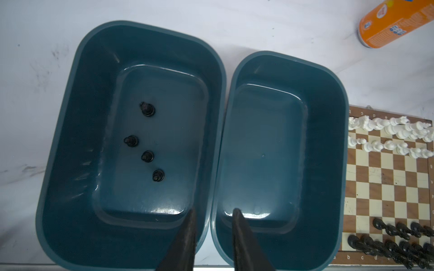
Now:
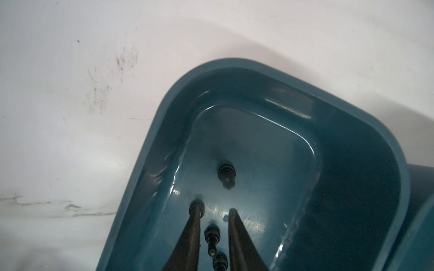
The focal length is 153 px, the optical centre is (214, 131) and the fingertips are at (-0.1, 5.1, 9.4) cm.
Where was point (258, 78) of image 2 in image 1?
[133, 31]
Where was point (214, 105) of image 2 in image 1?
[129, 66]
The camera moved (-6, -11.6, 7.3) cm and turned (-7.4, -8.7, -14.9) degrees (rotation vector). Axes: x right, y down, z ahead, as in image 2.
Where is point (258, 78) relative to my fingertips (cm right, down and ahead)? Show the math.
Match in image 1: (133, 31)
Lens distortion: small, but non-square pixels can throw off triangulation
Depth by eye ≈ 9.5 cm
Right of the camera ≈ 2.7 cm
Down from the camera ≈ -3.1 cm
Offset = (right, down, depth) - fingertips = (2.7, -3.1, 9.5) - (-0.1, 5.1, 9.4) = (2.8, -8.2, 0.1) cm
Between the fingers? no
